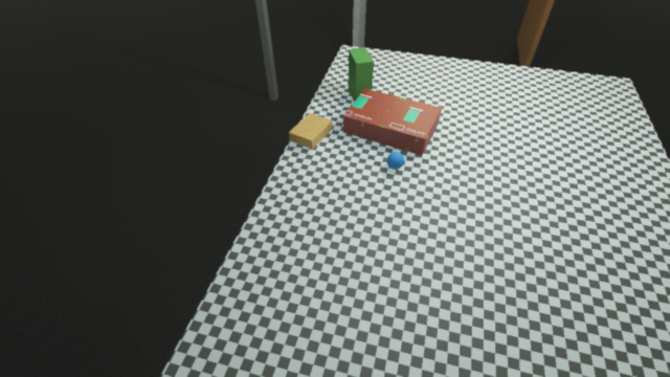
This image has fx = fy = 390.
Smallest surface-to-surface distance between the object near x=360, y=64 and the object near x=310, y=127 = 13 centimetres
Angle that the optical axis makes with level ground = 46 degrees
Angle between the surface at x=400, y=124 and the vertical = 90 degrees
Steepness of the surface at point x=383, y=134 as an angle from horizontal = 90 degrees
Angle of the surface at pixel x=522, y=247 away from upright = 90 degrees
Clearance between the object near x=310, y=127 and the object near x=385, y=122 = 3 centimetres
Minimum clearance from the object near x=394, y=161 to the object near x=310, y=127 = 18 centimetres
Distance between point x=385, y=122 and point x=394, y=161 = 12 centimetres
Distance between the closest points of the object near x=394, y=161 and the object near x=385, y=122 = 4 centimetres
